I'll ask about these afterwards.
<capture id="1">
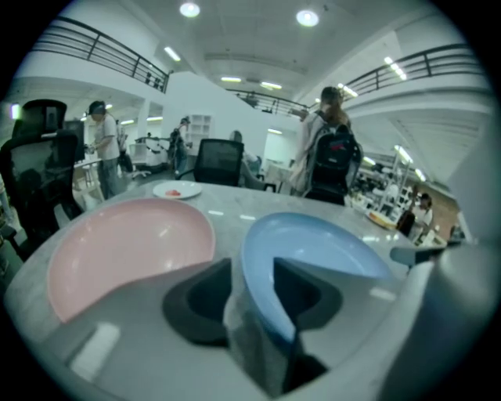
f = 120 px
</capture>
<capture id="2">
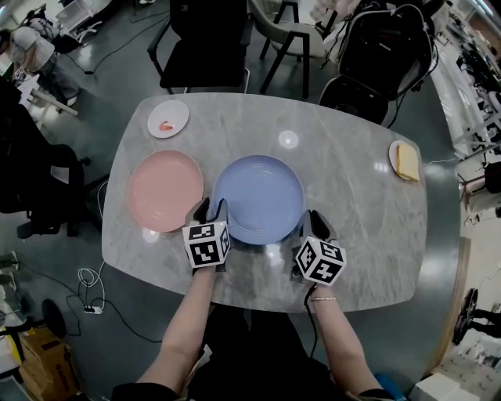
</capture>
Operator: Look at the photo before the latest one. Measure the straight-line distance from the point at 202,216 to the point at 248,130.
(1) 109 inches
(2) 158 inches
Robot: (2) 158 inches
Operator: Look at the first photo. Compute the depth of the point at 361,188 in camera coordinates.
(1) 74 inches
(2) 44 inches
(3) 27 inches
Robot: (1) 74 inches
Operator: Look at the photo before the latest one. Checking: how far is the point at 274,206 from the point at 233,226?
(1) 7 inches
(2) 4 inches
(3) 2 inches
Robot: (1) 7 inches
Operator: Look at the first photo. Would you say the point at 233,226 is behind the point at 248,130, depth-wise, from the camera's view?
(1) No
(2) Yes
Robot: (1) No
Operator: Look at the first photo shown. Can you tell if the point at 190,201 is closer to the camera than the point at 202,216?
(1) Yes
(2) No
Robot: (2) No
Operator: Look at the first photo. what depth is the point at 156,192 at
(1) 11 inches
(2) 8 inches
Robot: (1) 11 inches
